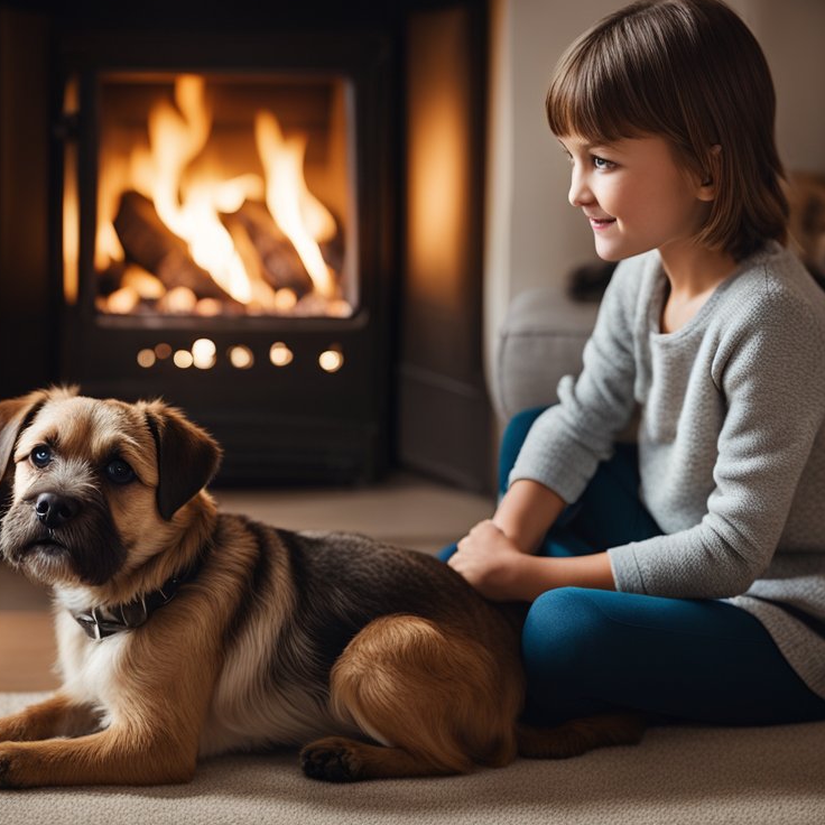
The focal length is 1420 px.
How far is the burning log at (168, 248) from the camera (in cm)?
305.9
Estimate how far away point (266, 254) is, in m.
3.076
